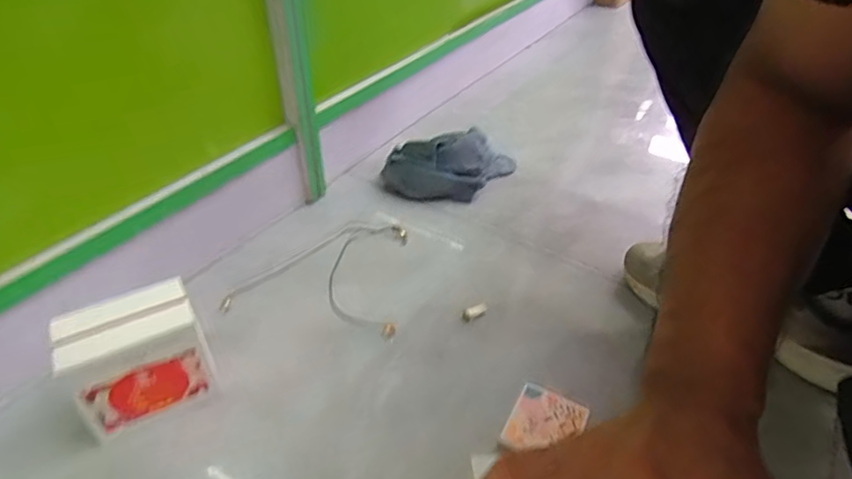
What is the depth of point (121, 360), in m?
0.477
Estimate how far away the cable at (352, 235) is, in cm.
70.3
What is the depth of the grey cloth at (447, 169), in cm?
84.3
